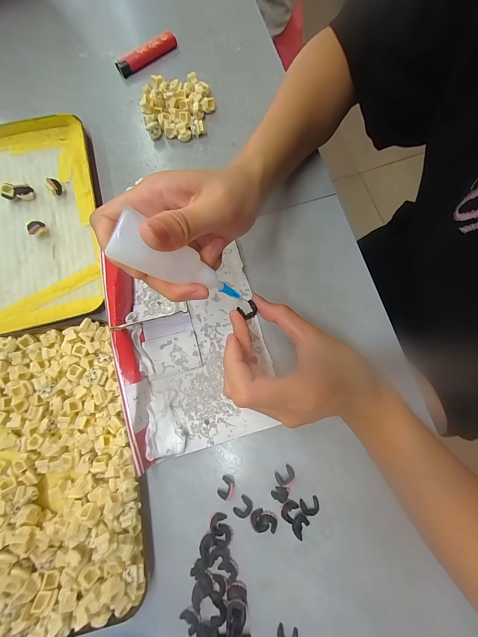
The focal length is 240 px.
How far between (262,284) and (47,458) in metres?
0.246

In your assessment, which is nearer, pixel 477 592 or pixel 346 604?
pixel 477 592

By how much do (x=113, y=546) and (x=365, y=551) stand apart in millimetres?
200

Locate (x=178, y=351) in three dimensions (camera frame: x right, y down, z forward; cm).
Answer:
(-5.7, 3.2, 23.1)

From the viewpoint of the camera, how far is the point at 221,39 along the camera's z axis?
30.6 cm

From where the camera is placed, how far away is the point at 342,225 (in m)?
0.253

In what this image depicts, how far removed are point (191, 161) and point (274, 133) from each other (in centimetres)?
12.4

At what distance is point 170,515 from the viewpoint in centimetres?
21.0

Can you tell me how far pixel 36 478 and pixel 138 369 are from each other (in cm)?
12.5

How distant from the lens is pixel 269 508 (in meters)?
0.209

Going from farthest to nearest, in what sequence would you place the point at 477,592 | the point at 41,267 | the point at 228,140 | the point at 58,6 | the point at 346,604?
the point at 58,6, the point at 228,140, the point at 41,267, the point at 346,604, the point at 477,592

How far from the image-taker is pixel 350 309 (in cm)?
24.1

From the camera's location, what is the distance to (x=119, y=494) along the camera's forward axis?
0.640ft

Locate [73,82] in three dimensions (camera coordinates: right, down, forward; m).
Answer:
(-0.202, -0.287, 0.295)

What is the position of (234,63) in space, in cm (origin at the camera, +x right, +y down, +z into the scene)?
(-0.5, -31.5, 29.9)

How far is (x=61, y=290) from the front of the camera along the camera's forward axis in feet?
0.816

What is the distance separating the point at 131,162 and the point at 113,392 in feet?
0.824

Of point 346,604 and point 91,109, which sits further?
point 91,109

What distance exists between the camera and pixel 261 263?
0.252m

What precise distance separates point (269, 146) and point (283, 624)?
37.6 cm

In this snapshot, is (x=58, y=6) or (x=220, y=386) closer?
(x=220, y=386)

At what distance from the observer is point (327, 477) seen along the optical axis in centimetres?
21.3

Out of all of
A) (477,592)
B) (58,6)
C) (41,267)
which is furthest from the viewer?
(58,6)
